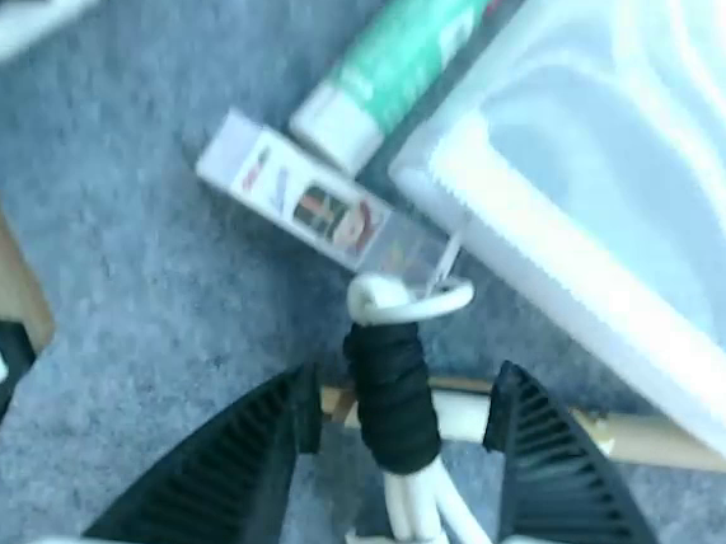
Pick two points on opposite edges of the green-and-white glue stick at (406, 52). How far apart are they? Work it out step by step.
Real size ≈ 2.0 cm
Edge pixels: (372, 23), (436, 77)
Size in pixels = sqrt((436 - 372)^2 + (77 - 23)^2) = 84 px
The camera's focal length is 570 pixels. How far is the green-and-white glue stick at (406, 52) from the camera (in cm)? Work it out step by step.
Distance from the camera = focal length * real size / size in pixels = 570 * 2.0 / 84 = 13.6 cm
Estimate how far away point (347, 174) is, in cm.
13.6
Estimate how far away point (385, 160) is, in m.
0.143
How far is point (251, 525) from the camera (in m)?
0.085
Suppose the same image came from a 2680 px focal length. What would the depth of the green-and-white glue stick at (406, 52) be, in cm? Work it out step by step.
Distance from the camera = focal length * real size / size in pixels = 2680 * 2.0 / 84 = 63.8 cm
